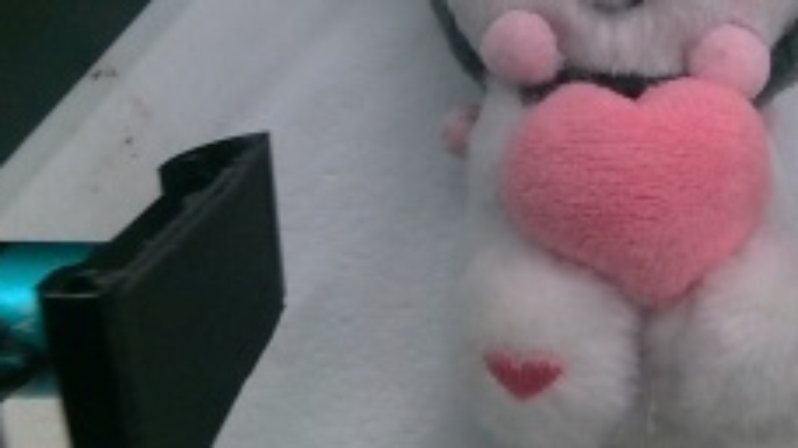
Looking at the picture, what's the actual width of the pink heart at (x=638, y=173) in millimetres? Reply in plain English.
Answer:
Width-wise, the pink heart at (x=638, y=173) comes in at 26 millimeters.
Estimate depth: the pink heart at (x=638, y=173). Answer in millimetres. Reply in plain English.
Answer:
Measured from the camera, the pink heart at (x=638, y=173) is 80 millimeters away.
